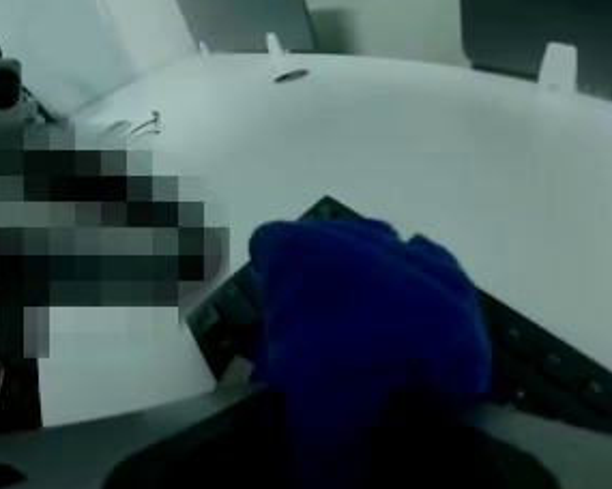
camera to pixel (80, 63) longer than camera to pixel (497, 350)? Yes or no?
Yes.
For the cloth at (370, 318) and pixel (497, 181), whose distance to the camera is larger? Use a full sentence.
Of the cloth at (370, 318) and pixel (497, 181), the more distant from the viewpoint is pixel (497, 181).
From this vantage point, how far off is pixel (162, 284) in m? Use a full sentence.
Looking through the camera, pixel (162, 284) is about 0.114 metres away.
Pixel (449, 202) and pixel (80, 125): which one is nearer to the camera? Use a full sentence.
Of pixel (449, 202) and pixel (80, 125), the lower depth value goes to pixel (449, 202).
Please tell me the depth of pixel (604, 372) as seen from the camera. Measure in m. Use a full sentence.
The range from the camera to pixel (604, 372) is 0.099 metres.
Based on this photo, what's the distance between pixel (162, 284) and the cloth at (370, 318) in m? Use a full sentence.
Pixel (162, 284) and the cloth at (370, 318) sit about 0.075 metres from each other.
